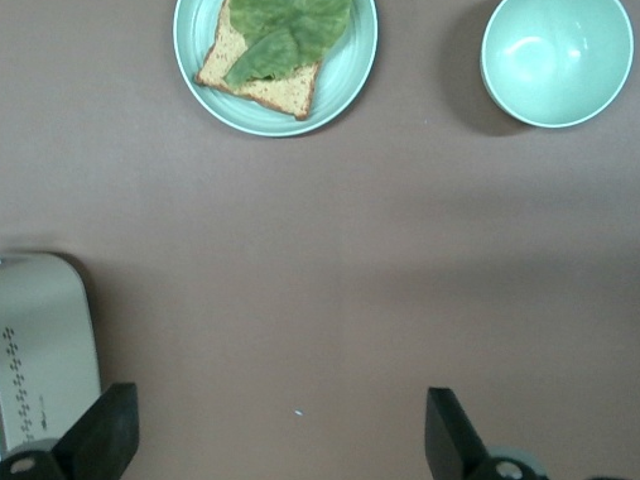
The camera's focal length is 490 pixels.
viewer distance to the point at (221, 143) (meters): 0.507
depth of the point at (559, 289) (meters): 0.520
lens-to-point at (201, 265) distance (meters): 0.526
lens-to-point at (484, 244) distance (meters): 0.515
